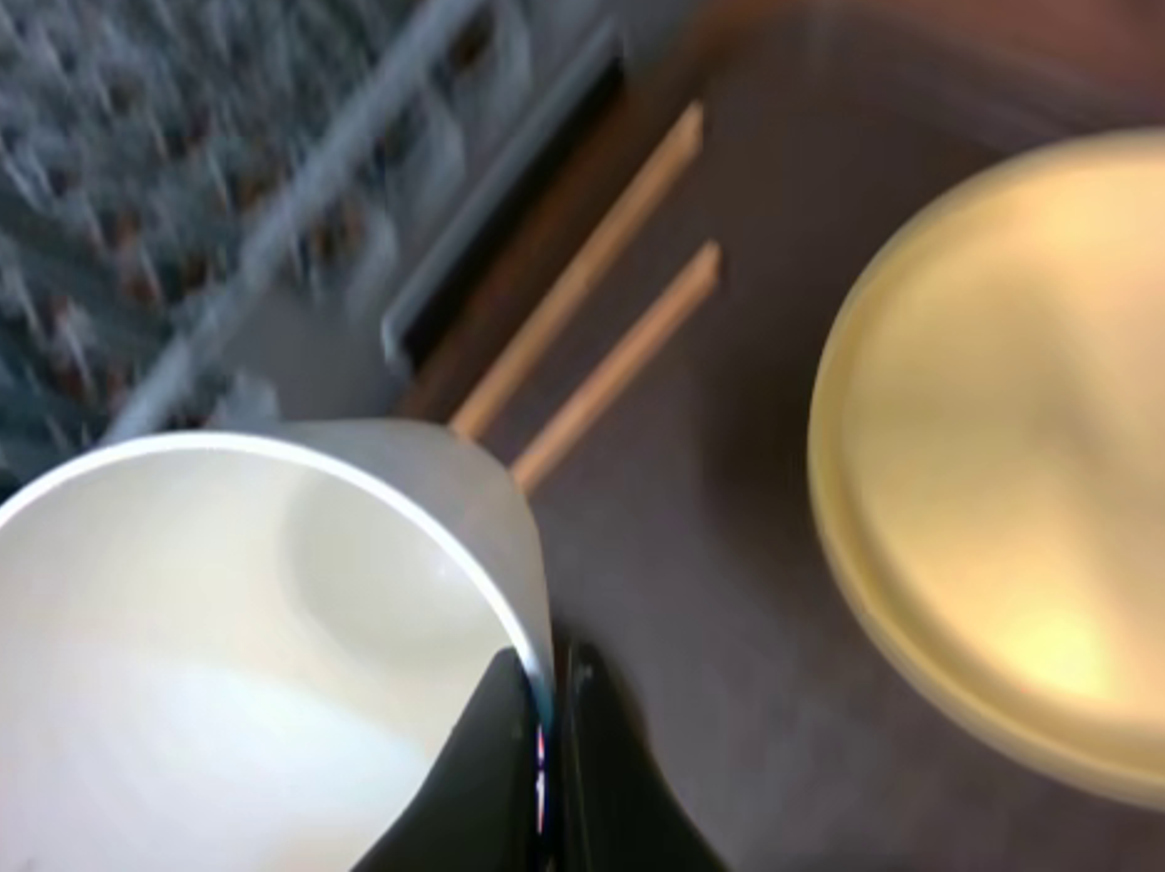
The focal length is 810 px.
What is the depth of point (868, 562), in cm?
25.0
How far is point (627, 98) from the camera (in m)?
0.324
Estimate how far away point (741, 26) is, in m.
0.316
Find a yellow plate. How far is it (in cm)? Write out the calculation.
Pixel: (1076, 416)
Opposite edges: (1074, 142), (1074, 781)
Apparent size = 781 - 142 = 639 px
Real size ≈ 19.0 cm
Depth = focal length · real size / apparent size = 810 · 19.0 / 639 = 24.1 cm
